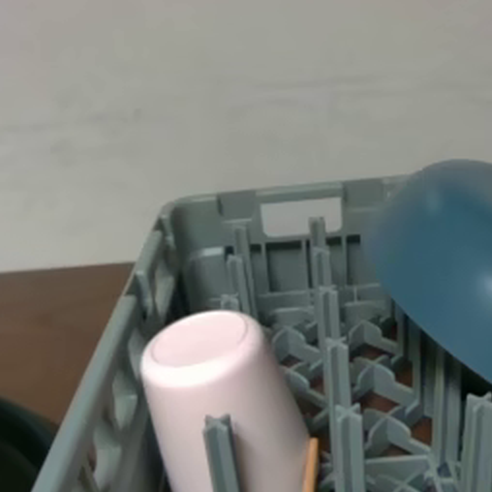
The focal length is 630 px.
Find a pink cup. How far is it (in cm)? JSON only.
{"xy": [210, 369], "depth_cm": 26.1}
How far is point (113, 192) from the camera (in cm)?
59.4
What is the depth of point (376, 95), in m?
0.548
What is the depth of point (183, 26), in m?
0.522
